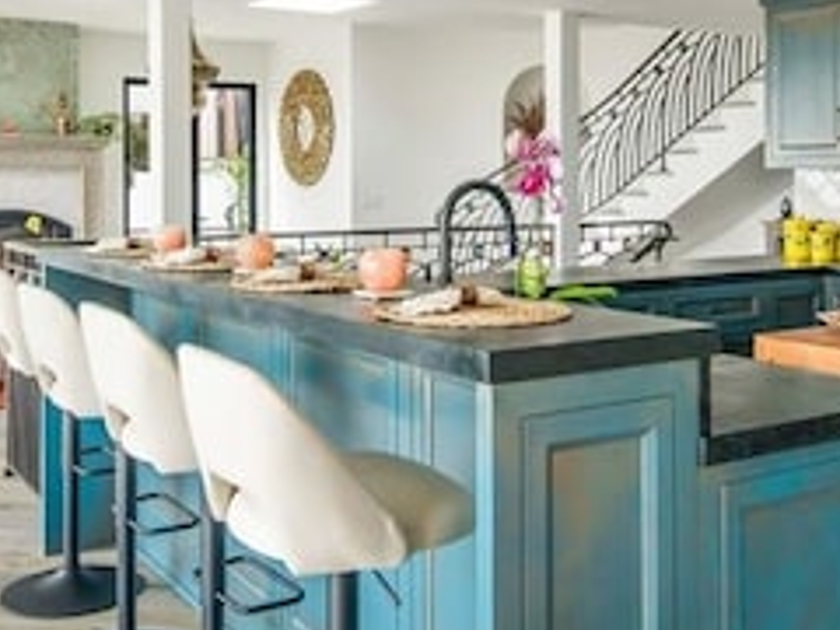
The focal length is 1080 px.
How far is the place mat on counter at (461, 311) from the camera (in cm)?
196.3
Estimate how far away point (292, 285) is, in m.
2.561
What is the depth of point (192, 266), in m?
3.116
